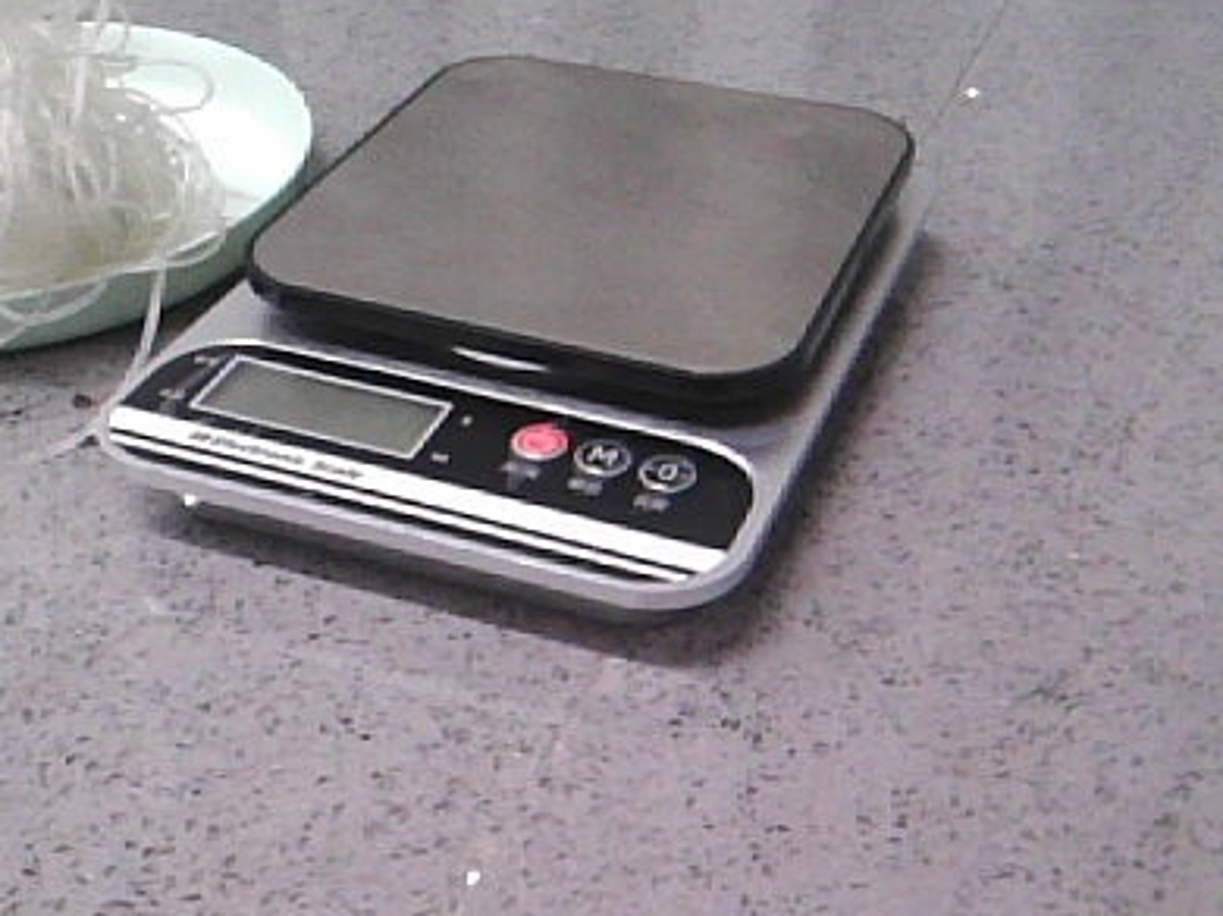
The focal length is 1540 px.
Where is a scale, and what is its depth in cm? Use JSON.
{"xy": [537, 352], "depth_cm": 34.5}
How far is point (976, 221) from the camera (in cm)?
46.2
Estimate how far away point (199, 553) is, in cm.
34.1
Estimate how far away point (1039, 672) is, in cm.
31.4
